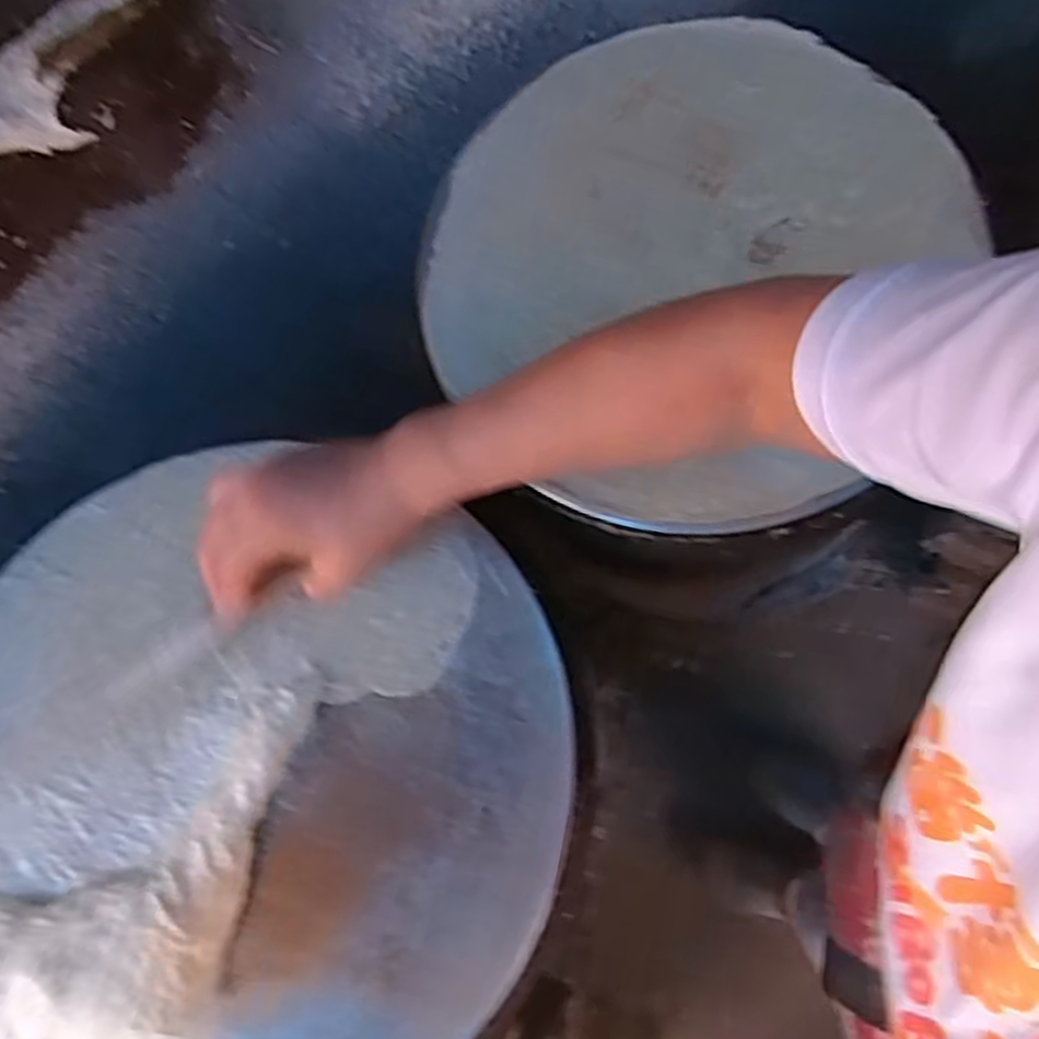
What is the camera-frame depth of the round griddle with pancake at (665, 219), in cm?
58.1
